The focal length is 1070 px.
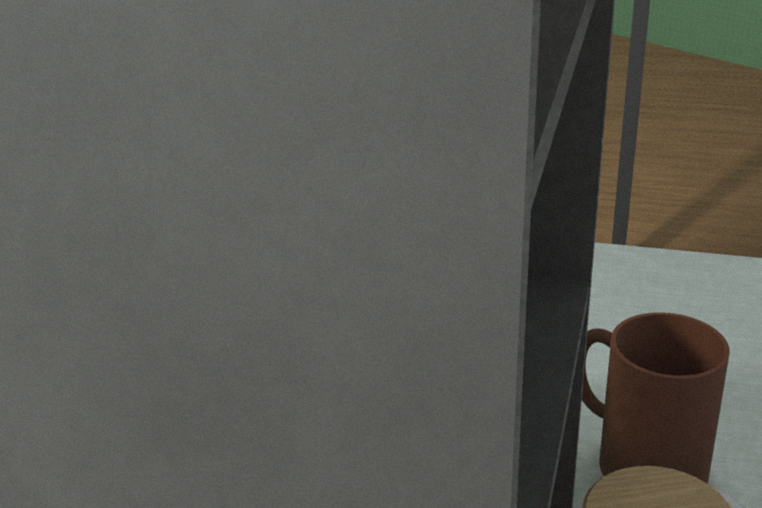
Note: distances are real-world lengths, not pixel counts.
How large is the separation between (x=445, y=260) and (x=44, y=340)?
114 mm

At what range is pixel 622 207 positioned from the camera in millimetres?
2630

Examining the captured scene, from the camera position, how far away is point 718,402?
690 millimetres

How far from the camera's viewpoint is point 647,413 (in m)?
0.683

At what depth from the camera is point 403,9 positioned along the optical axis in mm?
210

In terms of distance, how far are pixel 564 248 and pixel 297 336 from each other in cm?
32.5

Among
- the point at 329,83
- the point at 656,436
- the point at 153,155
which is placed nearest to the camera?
the point at 329,83

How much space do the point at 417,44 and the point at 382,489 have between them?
0.394ft

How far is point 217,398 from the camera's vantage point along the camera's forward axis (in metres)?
0.275

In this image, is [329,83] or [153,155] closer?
[329,83]

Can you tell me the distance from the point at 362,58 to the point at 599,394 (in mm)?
645

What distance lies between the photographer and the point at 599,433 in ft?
2.561

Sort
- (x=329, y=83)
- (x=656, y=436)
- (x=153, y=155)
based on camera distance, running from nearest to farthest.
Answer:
(x=329, y=83), (x=153, y=155), (x=656, y=436)

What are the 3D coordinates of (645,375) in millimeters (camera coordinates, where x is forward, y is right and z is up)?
(670, 166, -77)

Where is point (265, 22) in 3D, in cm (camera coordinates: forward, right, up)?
(21.9, -2.4, 4.8)

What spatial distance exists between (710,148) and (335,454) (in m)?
3.327

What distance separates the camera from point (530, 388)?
488 mm

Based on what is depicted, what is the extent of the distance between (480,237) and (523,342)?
0.036 m

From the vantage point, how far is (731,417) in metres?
0.792

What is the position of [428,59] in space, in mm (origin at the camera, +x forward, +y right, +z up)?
(214, 9, 39)

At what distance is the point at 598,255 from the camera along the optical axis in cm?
100.3

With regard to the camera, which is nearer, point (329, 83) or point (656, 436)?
point (329, 83)

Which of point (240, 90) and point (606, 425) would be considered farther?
point (606, 425)
